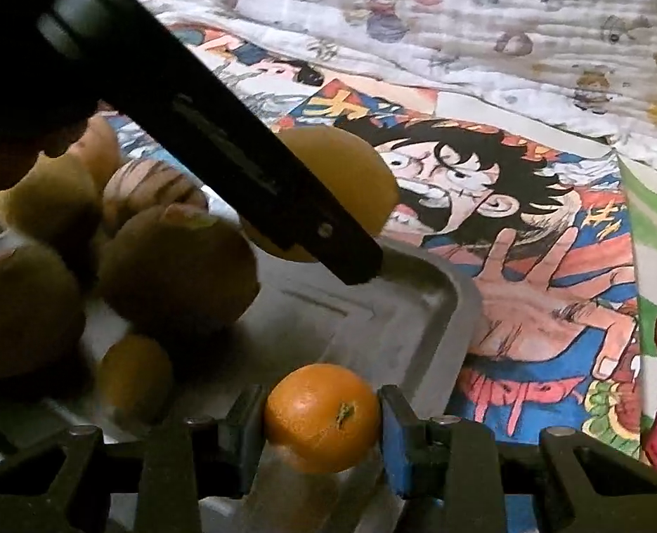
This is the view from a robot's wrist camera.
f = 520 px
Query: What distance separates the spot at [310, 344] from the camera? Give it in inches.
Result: 9 inches.
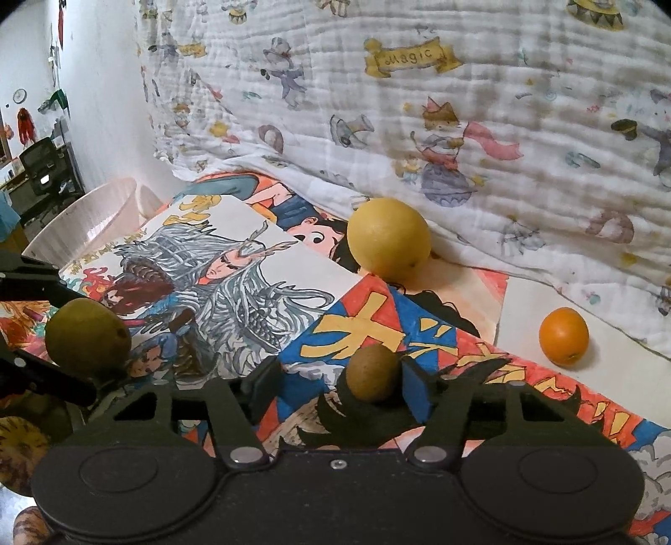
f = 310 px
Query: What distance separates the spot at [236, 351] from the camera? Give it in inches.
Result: 7 inches.
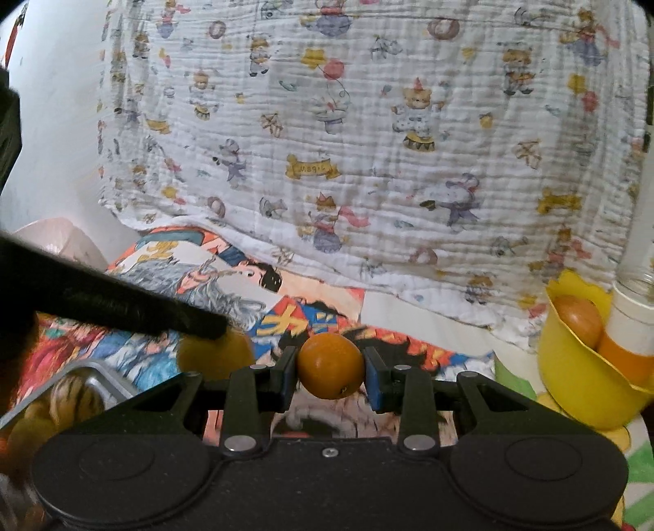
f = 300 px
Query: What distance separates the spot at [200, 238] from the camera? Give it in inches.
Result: 18 inches.
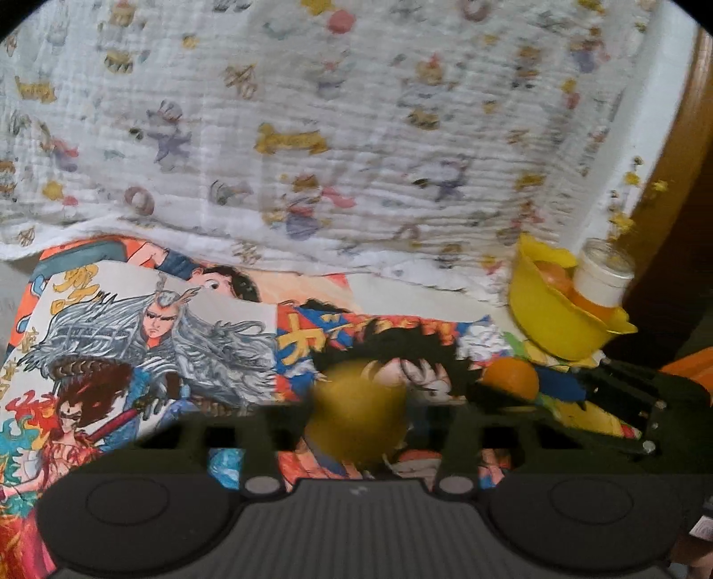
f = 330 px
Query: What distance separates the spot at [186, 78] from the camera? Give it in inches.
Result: 8 inches.
